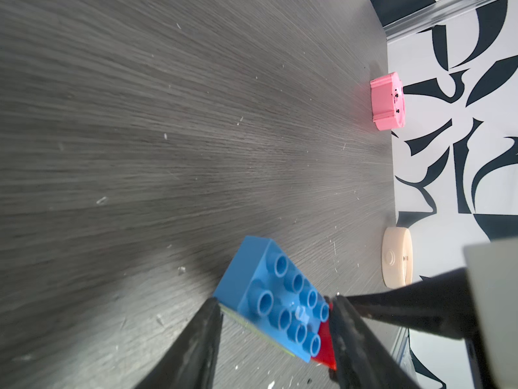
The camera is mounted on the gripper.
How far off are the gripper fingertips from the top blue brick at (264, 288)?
17 millimeters.

